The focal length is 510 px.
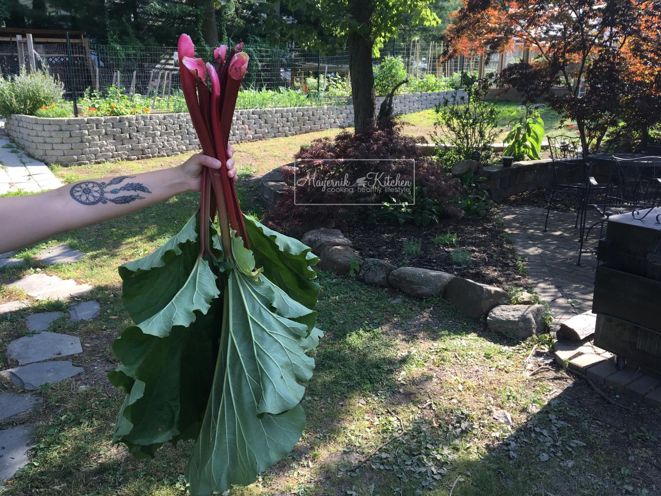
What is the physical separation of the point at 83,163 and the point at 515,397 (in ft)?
28.8

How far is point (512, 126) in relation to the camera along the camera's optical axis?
11.8 metres

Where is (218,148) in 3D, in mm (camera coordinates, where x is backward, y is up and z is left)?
(-1524, 297, 334)

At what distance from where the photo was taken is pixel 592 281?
4.92 m

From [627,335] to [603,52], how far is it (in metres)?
5.77

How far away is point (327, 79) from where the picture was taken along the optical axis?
15344 millimetres

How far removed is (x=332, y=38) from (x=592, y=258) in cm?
556

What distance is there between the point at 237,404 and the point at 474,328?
2.95 metres

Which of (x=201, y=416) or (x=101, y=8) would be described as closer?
(x=201, y=416)

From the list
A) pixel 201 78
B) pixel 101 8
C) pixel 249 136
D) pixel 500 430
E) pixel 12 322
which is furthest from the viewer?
pixel 101 8

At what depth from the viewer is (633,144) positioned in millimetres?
8328

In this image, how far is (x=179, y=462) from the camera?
2.64 m

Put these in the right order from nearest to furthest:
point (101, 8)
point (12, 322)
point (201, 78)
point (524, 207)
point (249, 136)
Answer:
point (201, 78), point (12, 322), point (524, 207), point (249, 136), point (101, 8)

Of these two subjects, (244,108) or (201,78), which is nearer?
(201,78)

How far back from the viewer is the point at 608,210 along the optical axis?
17.8 feet

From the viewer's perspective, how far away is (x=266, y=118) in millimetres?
12297

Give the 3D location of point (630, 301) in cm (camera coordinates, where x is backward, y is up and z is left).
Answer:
(-311, -33, -183)

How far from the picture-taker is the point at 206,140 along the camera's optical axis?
151 cm

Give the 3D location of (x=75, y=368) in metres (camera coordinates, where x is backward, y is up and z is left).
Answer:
(-3.43, -0.81, 1.71)

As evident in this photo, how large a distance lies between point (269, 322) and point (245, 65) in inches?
29.3

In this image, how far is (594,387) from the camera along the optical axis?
328cm

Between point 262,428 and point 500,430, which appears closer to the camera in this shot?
point 262,428

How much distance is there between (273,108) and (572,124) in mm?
7834
